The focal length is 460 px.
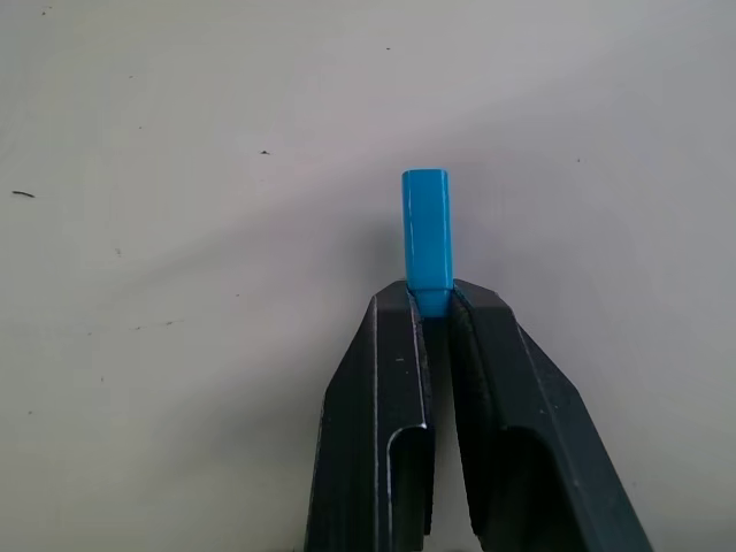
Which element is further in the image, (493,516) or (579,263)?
(579,263)

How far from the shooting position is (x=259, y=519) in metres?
0.089

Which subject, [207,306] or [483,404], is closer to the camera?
[483,404]

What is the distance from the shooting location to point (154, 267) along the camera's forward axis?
11.1 cm

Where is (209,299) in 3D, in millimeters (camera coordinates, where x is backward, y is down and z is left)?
(-108, 6, 36)

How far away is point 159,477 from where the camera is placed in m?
0.092

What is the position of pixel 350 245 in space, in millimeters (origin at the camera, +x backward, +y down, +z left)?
(-111, -7, 3)

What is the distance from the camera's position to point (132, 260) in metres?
0.112

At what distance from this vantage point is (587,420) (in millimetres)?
62

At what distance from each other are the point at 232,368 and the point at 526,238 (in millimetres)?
75

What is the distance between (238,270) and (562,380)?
76mm

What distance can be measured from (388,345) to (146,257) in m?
0.073

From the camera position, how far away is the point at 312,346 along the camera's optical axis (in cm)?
10.2

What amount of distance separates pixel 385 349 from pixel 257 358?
0.141 ft

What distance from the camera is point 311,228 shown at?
114 mm

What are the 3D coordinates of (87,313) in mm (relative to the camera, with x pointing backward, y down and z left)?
(-107, 9, 65)

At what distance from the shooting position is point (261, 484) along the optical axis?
9.1cm

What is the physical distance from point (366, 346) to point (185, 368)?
0.168 feet

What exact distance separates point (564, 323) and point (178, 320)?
88 mm

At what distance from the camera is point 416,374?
65mm
